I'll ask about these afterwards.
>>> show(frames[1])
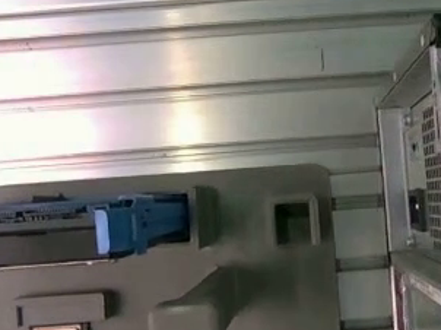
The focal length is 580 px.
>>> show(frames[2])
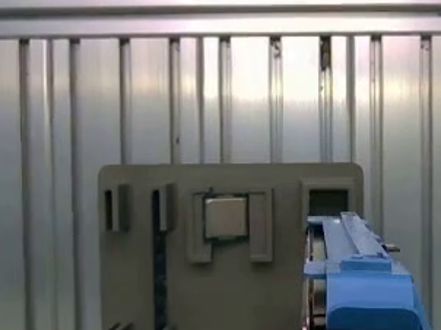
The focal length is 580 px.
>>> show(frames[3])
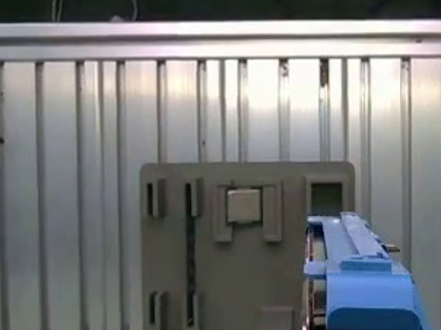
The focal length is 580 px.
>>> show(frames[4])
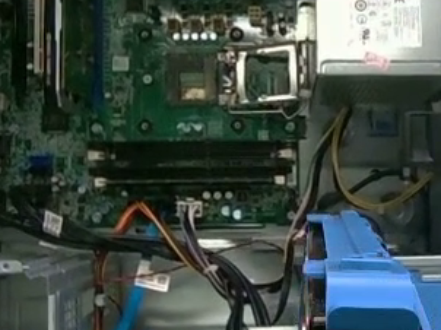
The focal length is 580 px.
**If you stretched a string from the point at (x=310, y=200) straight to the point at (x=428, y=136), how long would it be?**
15.2 cm

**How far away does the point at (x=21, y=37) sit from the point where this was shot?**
49.6 cm

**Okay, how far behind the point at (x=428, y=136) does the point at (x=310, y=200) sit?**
13.6 cm

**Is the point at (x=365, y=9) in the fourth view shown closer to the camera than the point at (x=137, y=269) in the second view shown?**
Yes

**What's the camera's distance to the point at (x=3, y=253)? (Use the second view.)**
49.7 cm

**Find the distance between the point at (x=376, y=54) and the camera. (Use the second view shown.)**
45.2 cm

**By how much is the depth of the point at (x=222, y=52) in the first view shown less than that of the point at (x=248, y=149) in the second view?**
7.7 cm

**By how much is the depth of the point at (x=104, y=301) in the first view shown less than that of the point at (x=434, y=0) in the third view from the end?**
6.9 cm

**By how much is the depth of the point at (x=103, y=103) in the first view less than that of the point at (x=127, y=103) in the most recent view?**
9.1 cm

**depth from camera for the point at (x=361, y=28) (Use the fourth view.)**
32.9 cm

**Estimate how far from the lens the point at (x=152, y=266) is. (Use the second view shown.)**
44.1 cm

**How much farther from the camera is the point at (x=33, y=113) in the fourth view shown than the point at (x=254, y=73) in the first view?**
11.4 cm

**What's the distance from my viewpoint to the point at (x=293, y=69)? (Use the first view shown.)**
38.1 cm

